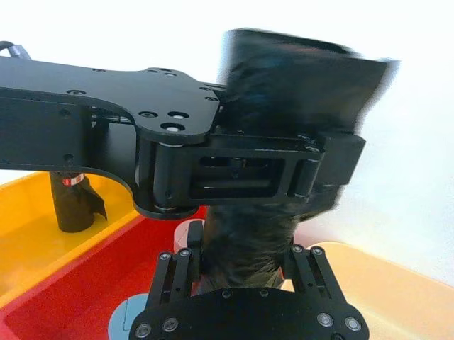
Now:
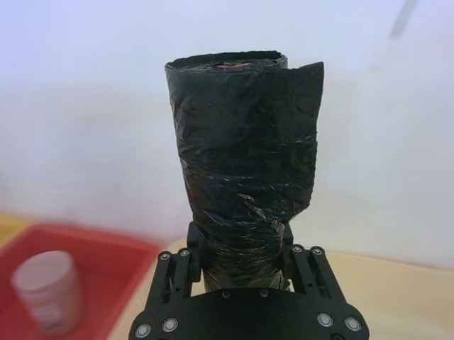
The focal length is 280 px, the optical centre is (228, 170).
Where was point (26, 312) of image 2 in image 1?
hidden
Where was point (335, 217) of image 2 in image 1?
out of view
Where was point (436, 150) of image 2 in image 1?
out of view
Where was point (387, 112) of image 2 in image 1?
out of view
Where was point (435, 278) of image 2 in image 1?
out of view
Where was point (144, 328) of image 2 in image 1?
on the gripper
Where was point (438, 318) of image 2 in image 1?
out of view
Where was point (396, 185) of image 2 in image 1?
out of view
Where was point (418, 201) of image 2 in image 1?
out of view
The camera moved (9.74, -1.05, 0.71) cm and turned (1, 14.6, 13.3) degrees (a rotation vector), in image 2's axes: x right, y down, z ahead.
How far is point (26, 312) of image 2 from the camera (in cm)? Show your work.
Match in image 1: hidden, so can't triangulate
Depth by eye ~ 32.1 cm
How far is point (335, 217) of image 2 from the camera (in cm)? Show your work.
Match in image 1: out of view, so can't triangulate
Depth by eye ~ 30.4 cm
